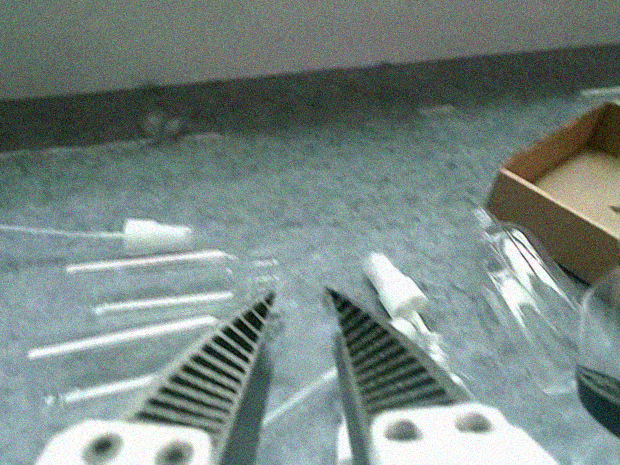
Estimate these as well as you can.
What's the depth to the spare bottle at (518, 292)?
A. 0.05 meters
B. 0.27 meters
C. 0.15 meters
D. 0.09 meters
B.
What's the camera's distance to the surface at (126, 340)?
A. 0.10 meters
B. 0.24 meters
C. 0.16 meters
B.
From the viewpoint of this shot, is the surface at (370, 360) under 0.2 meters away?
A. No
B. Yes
B.
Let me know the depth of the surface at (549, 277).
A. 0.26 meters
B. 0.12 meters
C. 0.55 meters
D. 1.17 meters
A.
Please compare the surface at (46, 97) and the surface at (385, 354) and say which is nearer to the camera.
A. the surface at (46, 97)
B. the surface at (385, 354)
B.
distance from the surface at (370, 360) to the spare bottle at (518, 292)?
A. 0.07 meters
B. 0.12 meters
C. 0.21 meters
C.
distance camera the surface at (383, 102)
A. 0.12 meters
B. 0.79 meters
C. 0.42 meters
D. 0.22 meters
C.
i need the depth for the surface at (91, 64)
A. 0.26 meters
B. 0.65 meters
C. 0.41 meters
C.
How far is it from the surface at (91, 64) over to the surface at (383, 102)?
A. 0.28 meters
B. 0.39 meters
A.
